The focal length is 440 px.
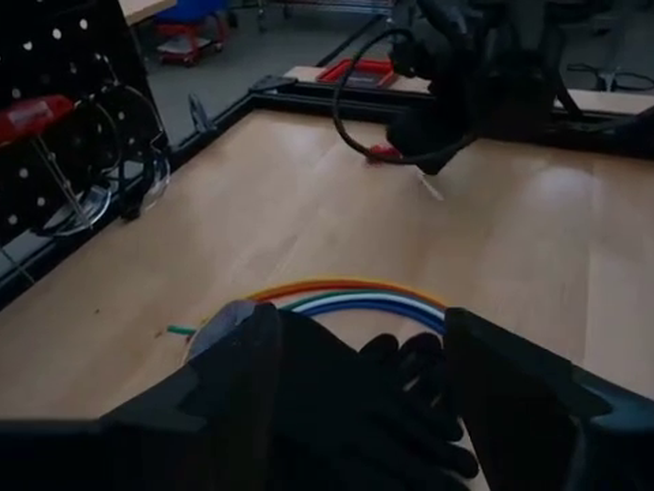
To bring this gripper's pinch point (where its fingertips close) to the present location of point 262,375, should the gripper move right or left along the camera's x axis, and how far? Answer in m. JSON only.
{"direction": "left", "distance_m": 0.021}

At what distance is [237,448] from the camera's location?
0.070m

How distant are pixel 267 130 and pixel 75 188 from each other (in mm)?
273

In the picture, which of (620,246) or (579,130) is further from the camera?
(579,130)

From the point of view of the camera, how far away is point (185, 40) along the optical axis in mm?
3181

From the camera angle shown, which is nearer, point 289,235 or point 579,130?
point 289,235

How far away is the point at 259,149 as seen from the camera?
59.4 cm

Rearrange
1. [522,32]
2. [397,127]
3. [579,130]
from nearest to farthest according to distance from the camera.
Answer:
1. [522,32]
2. [397,127]
3. [579,130]

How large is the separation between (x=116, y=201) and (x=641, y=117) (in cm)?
59.0

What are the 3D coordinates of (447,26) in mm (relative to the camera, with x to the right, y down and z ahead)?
(101, -184, 371)

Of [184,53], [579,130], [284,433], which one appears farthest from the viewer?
[184,53]

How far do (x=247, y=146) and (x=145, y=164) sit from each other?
0.470 feet

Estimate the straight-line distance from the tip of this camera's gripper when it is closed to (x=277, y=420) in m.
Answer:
0.176

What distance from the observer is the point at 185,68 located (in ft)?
9.909

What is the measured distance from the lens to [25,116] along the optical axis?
363 mm

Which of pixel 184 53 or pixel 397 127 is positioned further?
pixel 184 53

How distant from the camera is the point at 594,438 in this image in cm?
5.5

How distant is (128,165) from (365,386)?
1.246 ft

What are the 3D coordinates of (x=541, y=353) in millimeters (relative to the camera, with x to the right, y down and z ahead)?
(38, 19, 78)

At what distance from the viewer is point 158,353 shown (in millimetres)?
350

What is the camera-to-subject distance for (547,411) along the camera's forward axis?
0.212ft

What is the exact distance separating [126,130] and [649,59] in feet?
10.035

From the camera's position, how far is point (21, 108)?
14.23 inches

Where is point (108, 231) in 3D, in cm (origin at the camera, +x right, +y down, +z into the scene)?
(-24.0, -1.6, 47.9)

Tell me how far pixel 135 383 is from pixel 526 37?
0.371 metres

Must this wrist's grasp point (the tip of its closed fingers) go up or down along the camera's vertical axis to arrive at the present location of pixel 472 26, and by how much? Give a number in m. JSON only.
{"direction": "up", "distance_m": 0.199}

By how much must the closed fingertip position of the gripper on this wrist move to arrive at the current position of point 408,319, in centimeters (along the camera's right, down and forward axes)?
(5.7, 4.0, 24.9)
